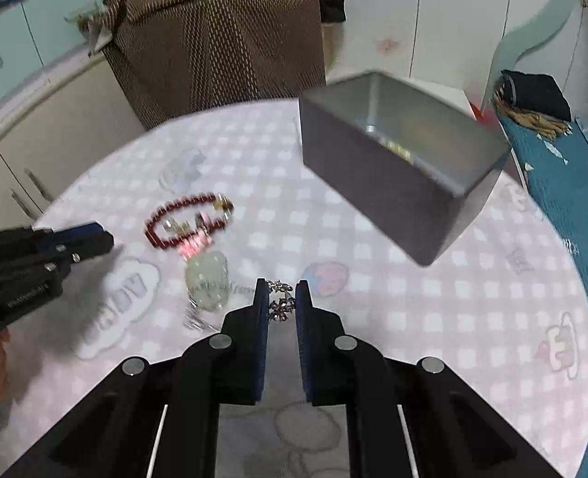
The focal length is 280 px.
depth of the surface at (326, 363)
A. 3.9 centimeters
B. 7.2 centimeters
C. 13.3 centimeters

B

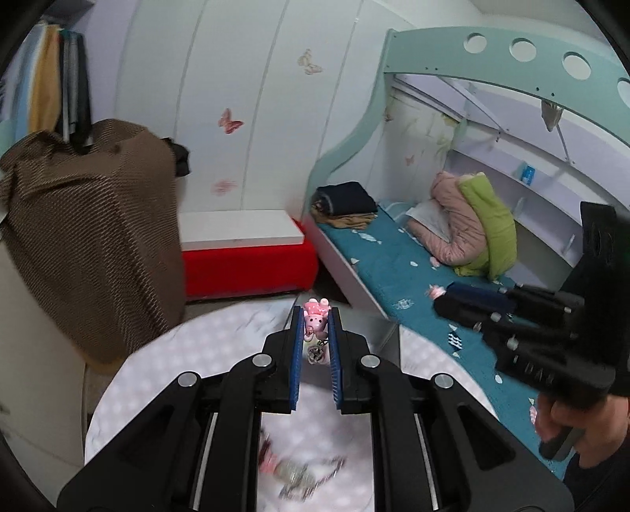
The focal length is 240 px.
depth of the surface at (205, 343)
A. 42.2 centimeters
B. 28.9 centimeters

B

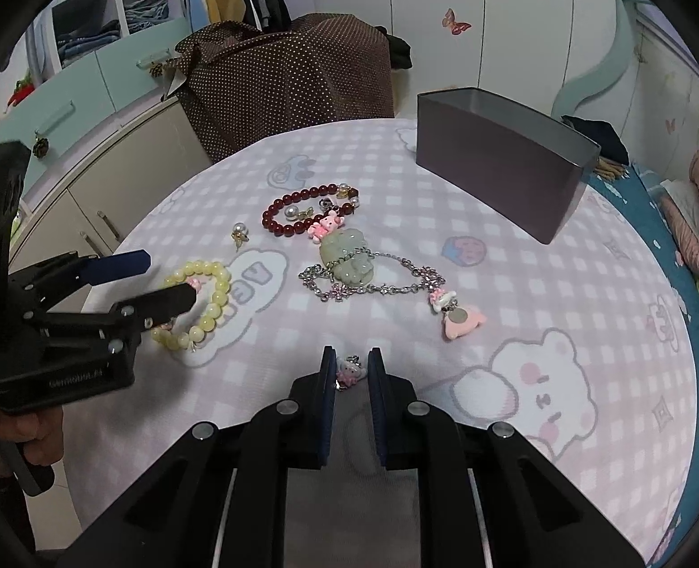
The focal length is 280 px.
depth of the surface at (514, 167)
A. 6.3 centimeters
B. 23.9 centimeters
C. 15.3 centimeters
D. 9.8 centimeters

C

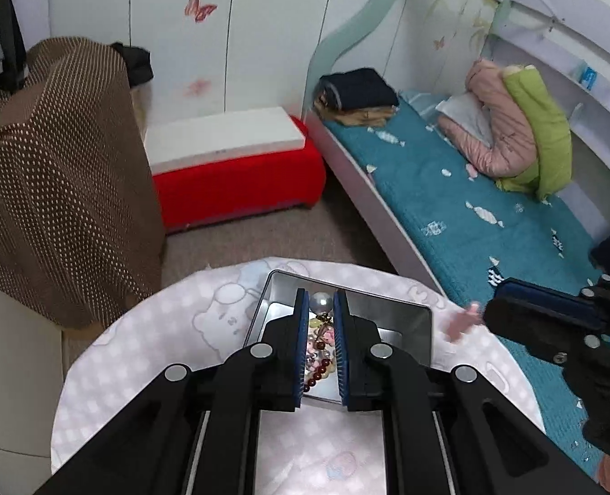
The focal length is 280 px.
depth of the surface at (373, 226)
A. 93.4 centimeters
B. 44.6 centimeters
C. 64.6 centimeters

A

